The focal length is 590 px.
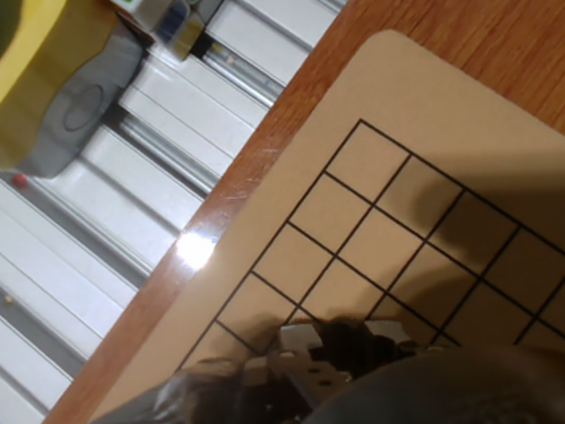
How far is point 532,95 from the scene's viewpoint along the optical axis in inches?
8.86

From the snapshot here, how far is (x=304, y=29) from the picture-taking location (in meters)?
0.238

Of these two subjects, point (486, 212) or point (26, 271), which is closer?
point (486, 212)

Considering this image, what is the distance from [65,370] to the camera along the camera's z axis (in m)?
0.239

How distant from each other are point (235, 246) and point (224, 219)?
0.46 inches

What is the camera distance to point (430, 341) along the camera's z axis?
22.2 centimetres

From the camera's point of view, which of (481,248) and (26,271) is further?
(26,271)

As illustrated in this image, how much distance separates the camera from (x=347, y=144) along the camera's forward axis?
0.754 ft

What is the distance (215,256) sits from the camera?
0.233 meters

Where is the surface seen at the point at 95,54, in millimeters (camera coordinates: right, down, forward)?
(-67, -56, 209)

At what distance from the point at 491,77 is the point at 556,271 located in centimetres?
7.4

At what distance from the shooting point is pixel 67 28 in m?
0.186

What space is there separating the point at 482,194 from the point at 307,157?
0.213ft

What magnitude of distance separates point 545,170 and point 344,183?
7.1cm

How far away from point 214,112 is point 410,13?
3.32 inches

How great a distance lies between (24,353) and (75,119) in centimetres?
10.0

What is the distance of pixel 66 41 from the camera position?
190 mm

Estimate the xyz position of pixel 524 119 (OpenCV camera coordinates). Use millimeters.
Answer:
(87, -34, 224)

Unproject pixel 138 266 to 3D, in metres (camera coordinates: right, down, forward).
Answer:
(-0.059, 0.022, 0.240)

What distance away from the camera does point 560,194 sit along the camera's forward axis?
221 millimetres
